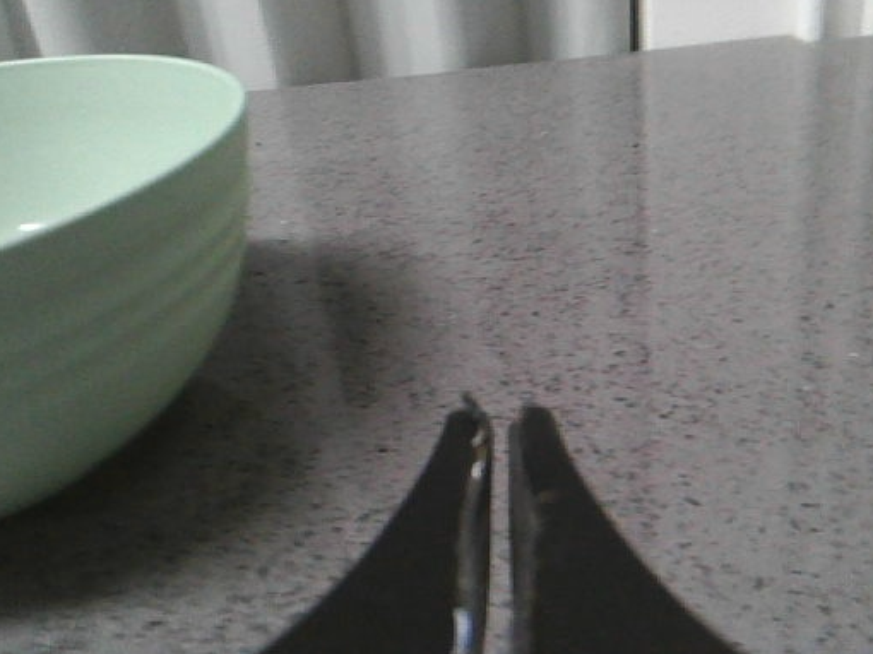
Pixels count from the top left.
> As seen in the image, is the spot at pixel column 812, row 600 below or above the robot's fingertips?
below
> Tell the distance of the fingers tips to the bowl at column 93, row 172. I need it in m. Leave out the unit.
0.260
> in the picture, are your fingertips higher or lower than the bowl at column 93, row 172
lower
